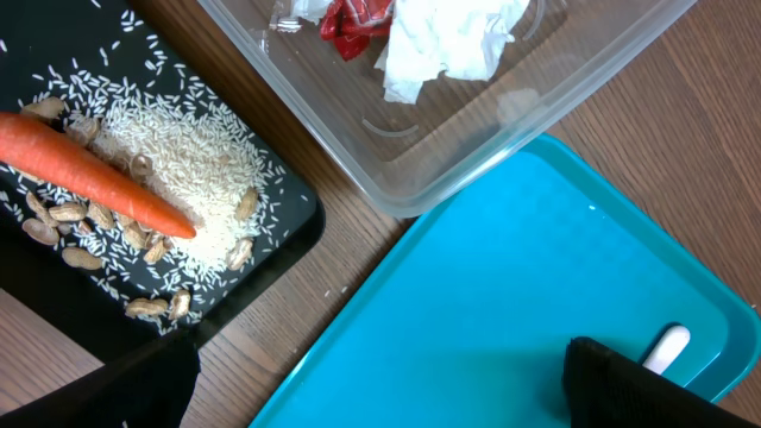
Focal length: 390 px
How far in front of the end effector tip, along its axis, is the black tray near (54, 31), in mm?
approximately 191 millimeters
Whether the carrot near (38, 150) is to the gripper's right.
no
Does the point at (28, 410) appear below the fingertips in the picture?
yes
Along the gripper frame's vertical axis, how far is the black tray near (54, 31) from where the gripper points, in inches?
up 2.8 inches
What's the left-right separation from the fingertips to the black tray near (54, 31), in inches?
left 8.0 inches
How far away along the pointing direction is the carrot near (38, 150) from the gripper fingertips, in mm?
approximately 148 millimeters
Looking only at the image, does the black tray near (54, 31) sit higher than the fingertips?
yes
